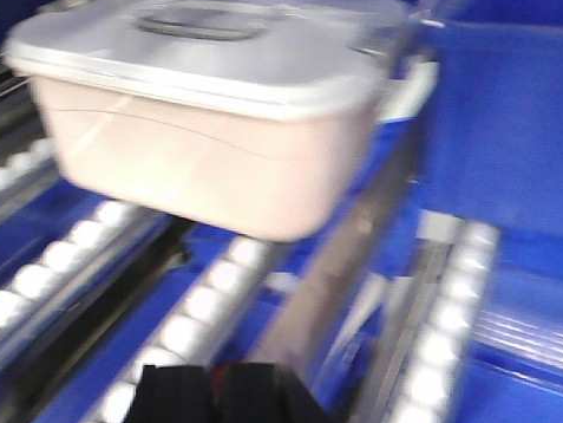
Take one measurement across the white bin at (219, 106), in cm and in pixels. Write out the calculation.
Physical size ≈ 28.3 cm
Opposite edges: (32, 87), (373, 123)
Size in pixels = √((373 - 32)² + (123 - 87)²) = 343 px
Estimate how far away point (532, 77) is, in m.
0.41
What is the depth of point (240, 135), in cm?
42.5
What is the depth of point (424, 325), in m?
0.43
